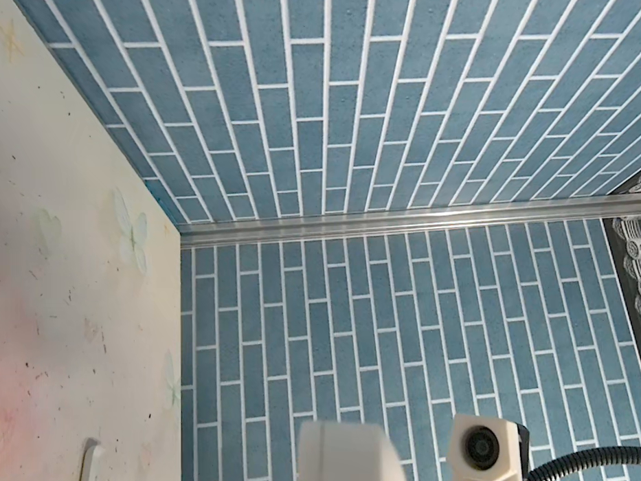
sensor-to-spot at pixel (x=185, y=419) distance: 78.7 cm.
the spot at pixel (x=143, y=451) depth (from camera): 55.9 cm.
distant one of the spot at pixel (x=518, y=325), the spot at pixel (x=472, y=448): The spot at pixel (x=518, y=325).
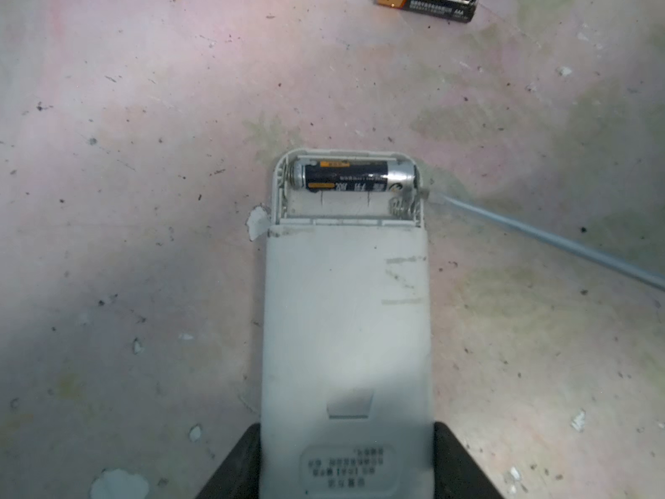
sensor-to-spot at pixel (x=44, y=92) distance: 11.9 cm.
the spot at pixel (x=524, y=484) depth (from camera): 8.5 cm.
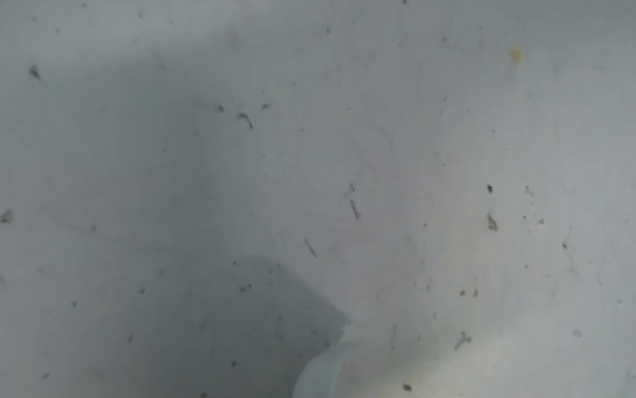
sensor-to-spot at pixel (x=631, y=206) distance: 13.7 cm.
the spot at pixel (x=585, y=285) depth (from camera): 13.3 cm.
